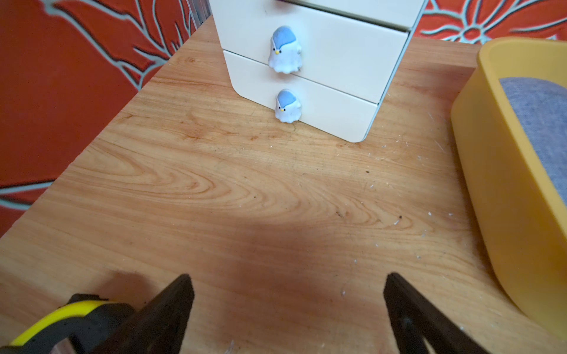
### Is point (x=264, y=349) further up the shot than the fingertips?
no

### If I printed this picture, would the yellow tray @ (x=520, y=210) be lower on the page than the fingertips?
no

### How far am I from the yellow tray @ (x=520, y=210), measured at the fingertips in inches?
6.0

